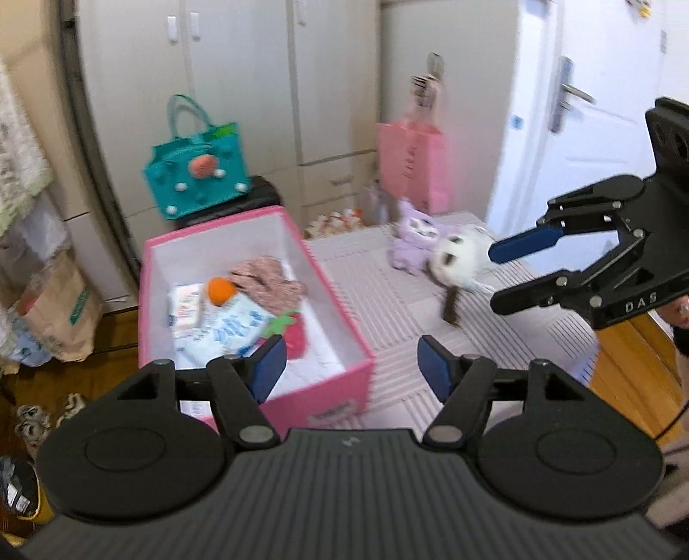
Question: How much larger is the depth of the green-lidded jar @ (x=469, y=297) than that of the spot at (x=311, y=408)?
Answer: I can't find the green-lidded jar in this picture.

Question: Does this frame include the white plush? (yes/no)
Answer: Yes.

